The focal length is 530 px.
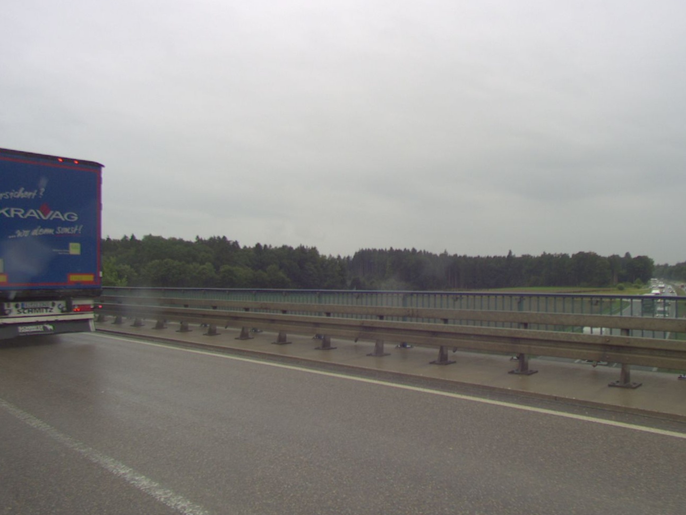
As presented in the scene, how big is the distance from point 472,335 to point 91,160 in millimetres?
8793

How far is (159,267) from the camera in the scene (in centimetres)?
1193

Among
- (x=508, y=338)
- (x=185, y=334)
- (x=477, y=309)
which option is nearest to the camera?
(x=508, y=338)

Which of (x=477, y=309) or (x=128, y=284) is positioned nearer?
(x=477, y=309)

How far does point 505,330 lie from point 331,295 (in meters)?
4.79

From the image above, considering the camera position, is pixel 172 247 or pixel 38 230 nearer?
pixel 38 230

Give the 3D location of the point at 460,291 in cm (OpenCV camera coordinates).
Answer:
(199, 56, 874)

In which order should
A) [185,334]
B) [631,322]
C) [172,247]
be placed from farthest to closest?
[185,334], [172,247], [631,322]

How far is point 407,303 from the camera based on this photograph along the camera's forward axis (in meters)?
9.45

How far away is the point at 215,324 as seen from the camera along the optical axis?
39.6ft

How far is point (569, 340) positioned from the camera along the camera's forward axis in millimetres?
6309

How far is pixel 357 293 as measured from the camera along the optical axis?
1047 centimetres

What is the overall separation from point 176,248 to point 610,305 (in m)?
8.99

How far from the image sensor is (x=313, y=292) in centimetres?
1147

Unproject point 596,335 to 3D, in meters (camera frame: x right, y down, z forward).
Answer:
(2.98, 0.89, 6.00)

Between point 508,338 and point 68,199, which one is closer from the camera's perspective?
point 508,338

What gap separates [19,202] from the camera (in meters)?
10.5

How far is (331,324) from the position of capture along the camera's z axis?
9.39m

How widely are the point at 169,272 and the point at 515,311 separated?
25.9 feet

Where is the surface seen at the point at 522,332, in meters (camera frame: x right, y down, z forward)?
(2.33, 0.95, 6.68)

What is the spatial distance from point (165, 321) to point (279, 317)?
456cm

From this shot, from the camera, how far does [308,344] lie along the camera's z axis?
420 inches

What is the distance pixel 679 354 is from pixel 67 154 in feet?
36.9
